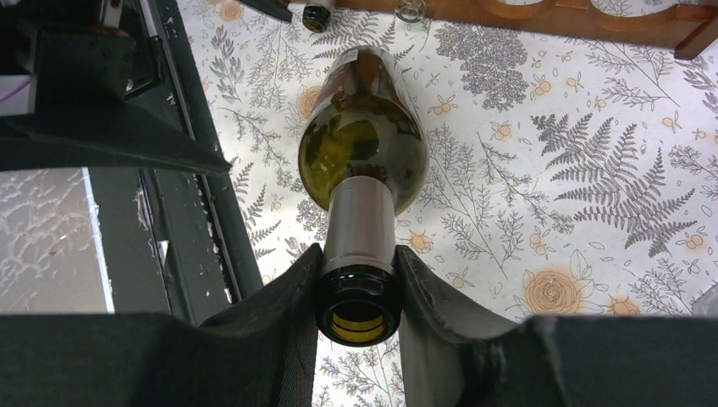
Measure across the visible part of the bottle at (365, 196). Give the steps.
Real span ≈ 5.6 cm
Edges: (310, 196), (416, 196)
Span in the image = 416 - 310 = 106 px
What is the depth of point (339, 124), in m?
0.180
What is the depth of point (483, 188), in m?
0.337
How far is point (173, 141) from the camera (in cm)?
20.5
